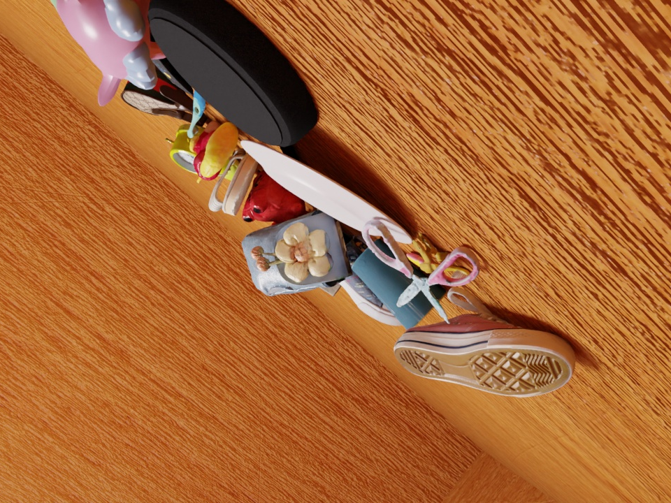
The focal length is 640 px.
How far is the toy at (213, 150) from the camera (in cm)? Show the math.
Opposite edges: (227, 121), (203, 179)
Real size parallel to the image plane ≈ 9.6 cm
Size in pixels = sqrt((227 - 203)^2 + (179 - 121)^2) = 63 px
Depth = focal length * real size / size in pixels = 640 * 9.6 / 63 = 97.5 cm
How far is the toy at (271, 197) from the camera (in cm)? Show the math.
Opposite edges: (242, 210), (308, 211)
Real size parallel to the image plane ≈ 10.8 cm
Size in pixels = sqrt((308 - 242)^2 + (211 - 210)^2) = 66 px
Depth = focal length * real size / size in pixels = 640 * 10.8 / 66 = 104.7 cm
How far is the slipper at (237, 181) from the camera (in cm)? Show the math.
Opposite edges: (247, 153), (222, 211)
Real size parallel to the image plane ≈ 10.3 cm
Size in pixels = sqrt((247 - 222)^2 + (211 - 153)^2) = 63 px
Depth = focal length * real size / size in pixels = 640 * 10.3 / 63 = 104.6 cm
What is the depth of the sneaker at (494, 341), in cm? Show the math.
Opposite edges: (418, 326), (549, 392)
Real size parallel to the image plane ≈ 18.0 cm
Size in pixels = sqrt((549 - 418)^2 + (392 - 326)^2) = 147 px
Depth = focal length * real size / size in pixels = 640 * 18.0 / 147 = 78.4 cm
